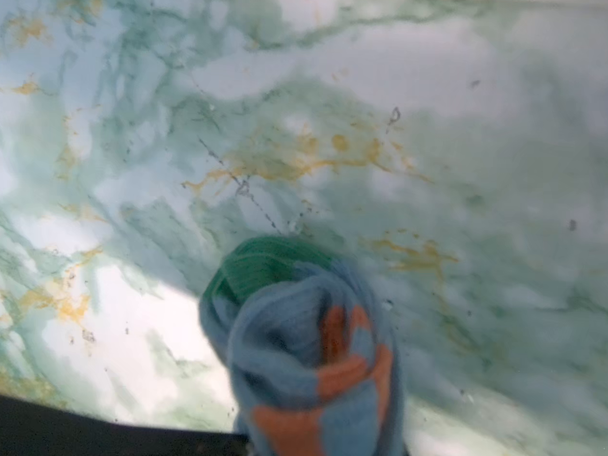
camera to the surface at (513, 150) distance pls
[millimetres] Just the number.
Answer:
77
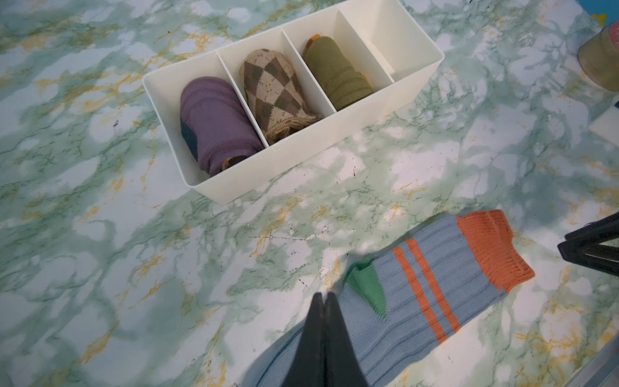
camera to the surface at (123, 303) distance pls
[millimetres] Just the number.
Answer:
206
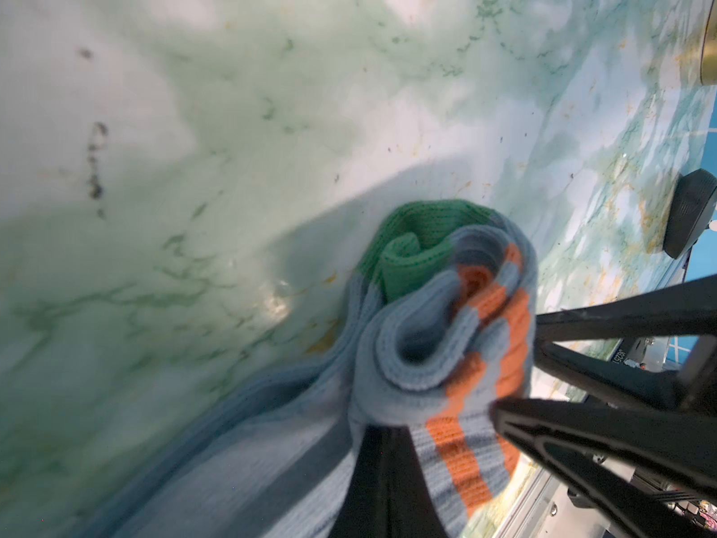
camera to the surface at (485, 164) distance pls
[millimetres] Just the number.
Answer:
110
